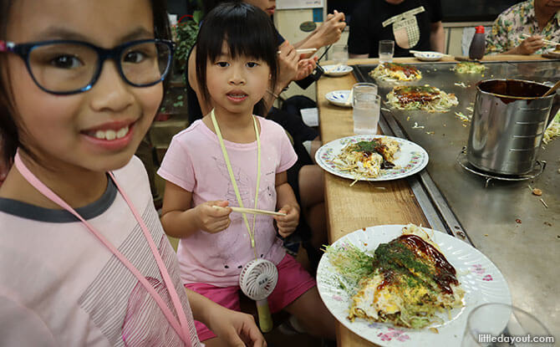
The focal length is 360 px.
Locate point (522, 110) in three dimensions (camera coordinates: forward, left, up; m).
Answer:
(1.12, -0.76, 0.20)

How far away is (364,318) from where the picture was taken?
2.41 feet

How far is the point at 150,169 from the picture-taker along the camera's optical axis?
3.22 meters

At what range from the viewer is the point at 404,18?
3709 millimetres

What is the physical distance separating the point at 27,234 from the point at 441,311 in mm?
790

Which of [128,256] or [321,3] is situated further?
[321,3]

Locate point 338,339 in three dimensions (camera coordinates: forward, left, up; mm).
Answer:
(764, -123, -352)

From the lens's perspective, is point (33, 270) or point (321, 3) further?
point (321, 3)

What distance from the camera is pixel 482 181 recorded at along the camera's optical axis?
1245mm

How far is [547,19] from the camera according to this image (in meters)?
3.14

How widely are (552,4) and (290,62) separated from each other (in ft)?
8.13

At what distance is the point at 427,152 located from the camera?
1.49 m

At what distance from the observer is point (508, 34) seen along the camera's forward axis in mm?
3465

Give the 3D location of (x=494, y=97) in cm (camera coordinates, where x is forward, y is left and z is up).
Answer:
(116, -69, 25)

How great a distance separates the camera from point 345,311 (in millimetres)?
751

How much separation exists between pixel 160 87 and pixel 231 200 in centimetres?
78

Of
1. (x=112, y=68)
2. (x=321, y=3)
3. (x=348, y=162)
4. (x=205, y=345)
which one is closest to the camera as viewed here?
(x=112, y=68)

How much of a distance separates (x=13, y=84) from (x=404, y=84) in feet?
7.73

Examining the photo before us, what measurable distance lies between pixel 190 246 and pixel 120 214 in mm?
676

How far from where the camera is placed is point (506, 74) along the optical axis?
2518 mm

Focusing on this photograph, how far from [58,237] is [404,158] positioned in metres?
1.19

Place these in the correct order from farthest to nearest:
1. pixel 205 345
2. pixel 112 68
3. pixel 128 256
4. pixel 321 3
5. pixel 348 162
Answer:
pixel 321 3 > pixel 348 162 > pixel 205 345 > pixel 128 256 > pixel 112 68
